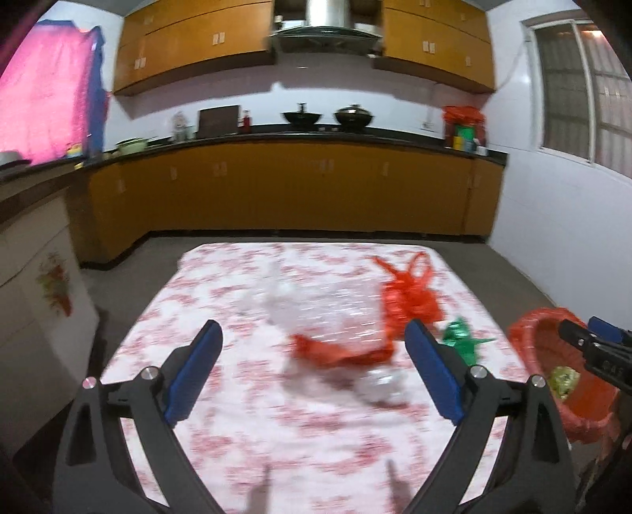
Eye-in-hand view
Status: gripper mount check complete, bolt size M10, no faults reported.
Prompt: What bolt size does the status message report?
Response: The status message reports a bolt size of M10.

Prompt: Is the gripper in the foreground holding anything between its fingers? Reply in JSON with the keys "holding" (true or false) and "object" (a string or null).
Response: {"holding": false, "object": null}

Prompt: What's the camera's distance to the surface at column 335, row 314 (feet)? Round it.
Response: 1

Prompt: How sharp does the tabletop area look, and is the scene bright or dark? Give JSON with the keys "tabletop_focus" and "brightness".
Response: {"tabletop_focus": "blurry", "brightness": "bright"}

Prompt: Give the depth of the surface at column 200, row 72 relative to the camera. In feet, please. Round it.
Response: 5

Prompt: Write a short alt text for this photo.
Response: A gripper's view of a kitchen with wooden cabinets and a cloth-covered table holding plastic bags.

